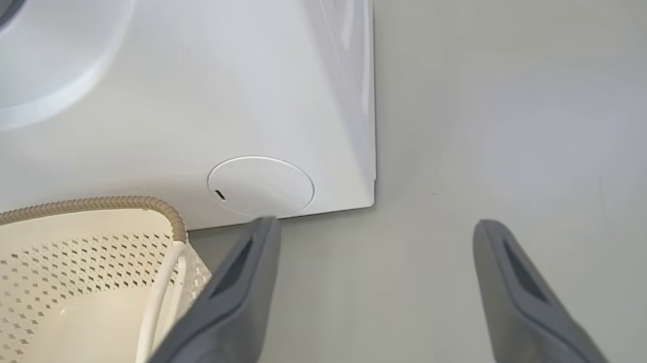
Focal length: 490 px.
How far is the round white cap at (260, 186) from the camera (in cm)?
48.1
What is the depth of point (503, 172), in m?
0.525
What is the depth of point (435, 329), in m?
0.431
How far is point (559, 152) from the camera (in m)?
0.524
